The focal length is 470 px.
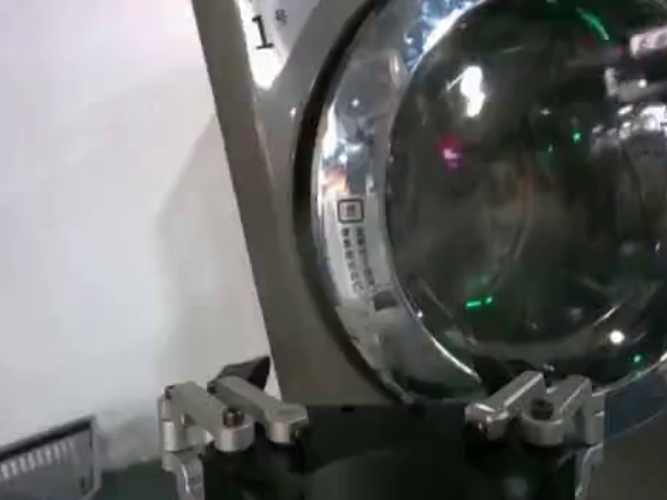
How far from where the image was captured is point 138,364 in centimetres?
112.5

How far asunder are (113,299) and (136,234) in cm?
16.3

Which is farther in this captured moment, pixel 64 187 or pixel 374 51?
pixel 64 187

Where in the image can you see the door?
(538, 201)

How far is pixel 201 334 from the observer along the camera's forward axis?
111.5 centimetres

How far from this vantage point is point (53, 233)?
1.092 meters

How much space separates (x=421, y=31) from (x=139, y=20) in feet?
2.833

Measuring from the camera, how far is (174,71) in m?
1.054

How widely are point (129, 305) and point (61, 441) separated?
1.020 ft

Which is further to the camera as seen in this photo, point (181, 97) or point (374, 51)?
point (181, 97)

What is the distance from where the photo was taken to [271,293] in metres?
0.471

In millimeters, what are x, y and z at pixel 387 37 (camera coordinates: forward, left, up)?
(417, -49, 190)

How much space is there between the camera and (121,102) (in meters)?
1.060

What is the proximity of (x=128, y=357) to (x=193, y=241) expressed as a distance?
32.1cm

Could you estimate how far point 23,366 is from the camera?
1125 mm

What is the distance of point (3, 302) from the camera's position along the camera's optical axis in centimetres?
111.0

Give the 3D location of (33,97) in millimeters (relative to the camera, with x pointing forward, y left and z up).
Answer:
(1061, 661, 337)
